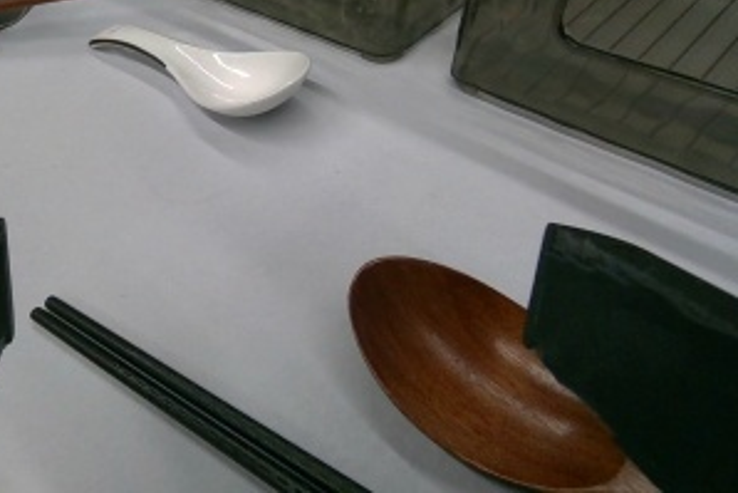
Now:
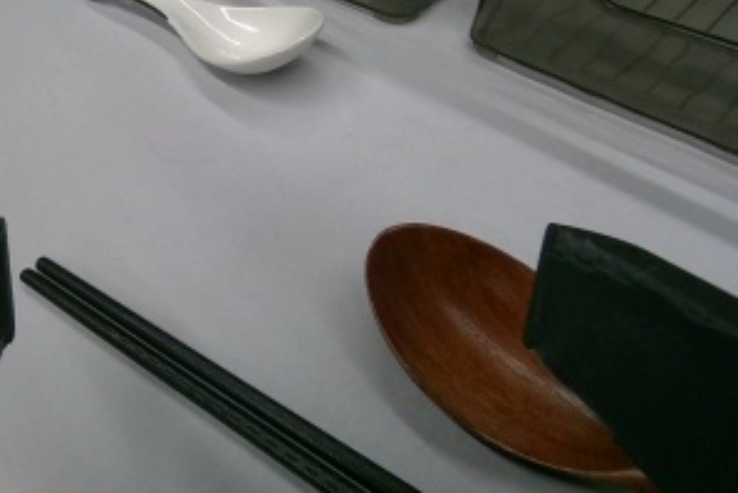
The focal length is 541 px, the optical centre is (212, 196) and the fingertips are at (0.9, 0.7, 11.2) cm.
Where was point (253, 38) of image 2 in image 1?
[245, 82]
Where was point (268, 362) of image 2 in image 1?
[261, 391]
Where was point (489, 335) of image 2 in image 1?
[468, 360]
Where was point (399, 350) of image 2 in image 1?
[382, 377]
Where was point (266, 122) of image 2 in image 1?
[259, 161]
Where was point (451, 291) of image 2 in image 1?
[432, 319]
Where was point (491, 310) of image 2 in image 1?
[470, 336]
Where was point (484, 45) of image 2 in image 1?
[465, 82]
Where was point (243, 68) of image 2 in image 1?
[237, 111]
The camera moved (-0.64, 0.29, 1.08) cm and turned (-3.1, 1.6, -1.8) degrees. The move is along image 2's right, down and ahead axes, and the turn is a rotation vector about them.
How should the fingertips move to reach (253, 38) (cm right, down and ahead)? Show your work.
Same point in image 1: (245, 82)
Lens distortion: small
Without the rotation = (245, 82) rotated by (3.1, -1.6, 1.8) degrees = (234, 52)
Shift in x = 234 - 253 = -19 px
Pixels from centre = 234 - 212 = 22 px
Depth = (focal length * move right - pixels from centre * move ahead) / shift = (541 * (-0.64) - 22 * 1.08) / (-19) = (-346.24 - 23.76) / (-19) = -370 / (-19) = 19.5 cm
Right of the camera = (x - centre x) * depth / focal length = (253 - 212) * 19.5 / 541 = 1.5 cm
Down from the camera = (y - centre y) * depth / focal length = (38 - 196) * 19.5 / 541 = -5.7 cm
From the fingertips = (right, down, depth) - fingertips = (1.5, -5.7, 19.5) - (0.9, 0.7, 11.2) = (0.6, -6.4, 8.3) cm
Would closing now pinch that exact spot? no
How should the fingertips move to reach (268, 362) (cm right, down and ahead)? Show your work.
Same point in image 1: (261, 391)
Lens distortion: small
Without the rotation = (261, 391) rotated by (3.1, -1.6, 1.8) degrees = (239, 359)
Shift in x = 239 - 268 = -29 px
Pixels from centre = 239 - 212 = 27 px
Depth = (focal length * move right - pixels from centre * move ahead) / shift = (541 * (-0.64) - 27 * 1.08) / (-29) = (-346.24 - 29.16) / (-29) = -375.4 / (-29) = 12.9 cm
Right of the camera = (x - centre x) * depth / focal length = (268 - 212) * 12.9 / 541 = 1.3 cm
Down from the camera = (y - centre y) * depth / focal length = (362 - 196) * 12.9 / 541 = 4.0 cm
From the fingertips = (right, down, depth) - fingertips = (1.3, 4.0, 12.9) - (0.9, 0.7, 11.2) = (0.4, 3.3, 1.7) cm
Would closing now pinch that exact spot? no
